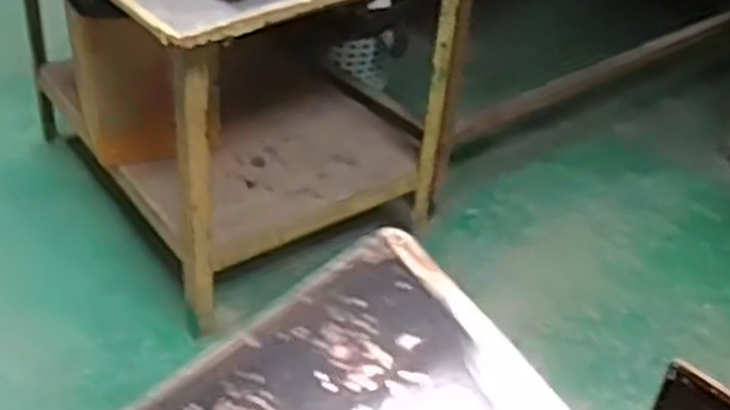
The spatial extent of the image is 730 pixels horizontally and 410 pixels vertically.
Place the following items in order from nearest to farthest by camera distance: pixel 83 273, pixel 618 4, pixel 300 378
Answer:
pixel 300 378 < pixel 83 273 < pixel 618 4

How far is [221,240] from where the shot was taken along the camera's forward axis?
1209 millimetres

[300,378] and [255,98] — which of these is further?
[255,98]

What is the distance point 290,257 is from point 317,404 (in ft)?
3.46

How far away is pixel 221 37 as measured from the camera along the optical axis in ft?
3.15

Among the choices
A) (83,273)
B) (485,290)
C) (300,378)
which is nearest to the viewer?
(300,378)

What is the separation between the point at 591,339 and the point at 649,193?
14.18 inches

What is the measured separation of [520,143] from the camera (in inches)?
68.73

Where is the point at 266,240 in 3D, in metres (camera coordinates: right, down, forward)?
(-0.129, 0.046, 1.224)

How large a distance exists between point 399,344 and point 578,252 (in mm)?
1107

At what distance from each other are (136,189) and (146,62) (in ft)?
0.58

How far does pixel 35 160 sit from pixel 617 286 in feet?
3.11

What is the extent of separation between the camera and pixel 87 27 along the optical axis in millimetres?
1217

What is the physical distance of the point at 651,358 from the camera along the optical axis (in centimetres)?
123.3

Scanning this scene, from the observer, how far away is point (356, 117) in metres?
1.47

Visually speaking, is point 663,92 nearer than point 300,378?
No

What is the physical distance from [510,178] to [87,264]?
0.70 m

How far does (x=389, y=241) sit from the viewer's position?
0.30 m

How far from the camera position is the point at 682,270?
1.38 meters

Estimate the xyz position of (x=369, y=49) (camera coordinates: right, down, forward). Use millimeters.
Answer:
(8, -264, 1584)

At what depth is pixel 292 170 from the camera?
132.5 centimetres

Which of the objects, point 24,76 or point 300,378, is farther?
point 24,76

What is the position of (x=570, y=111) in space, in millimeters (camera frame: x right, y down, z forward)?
(367, -170, 1717)
